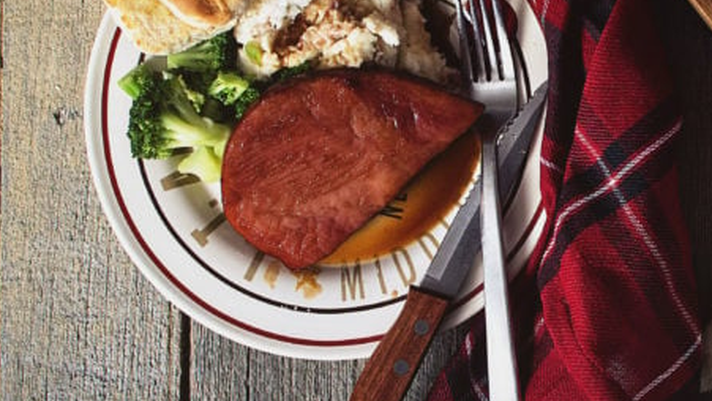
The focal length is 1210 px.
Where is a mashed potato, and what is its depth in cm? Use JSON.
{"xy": [341, 16], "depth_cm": 55.8}
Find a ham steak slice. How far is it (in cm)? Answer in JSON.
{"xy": [332, 155], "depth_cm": 57.8}
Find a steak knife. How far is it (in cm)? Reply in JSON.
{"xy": [415, 327], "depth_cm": 56.4}
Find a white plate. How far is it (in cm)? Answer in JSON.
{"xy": [193, 210], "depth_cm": 57.9}
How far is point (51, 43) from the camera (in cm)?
60.7
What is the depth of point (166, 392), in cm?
61.5
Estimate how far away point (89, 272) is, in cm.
61.4
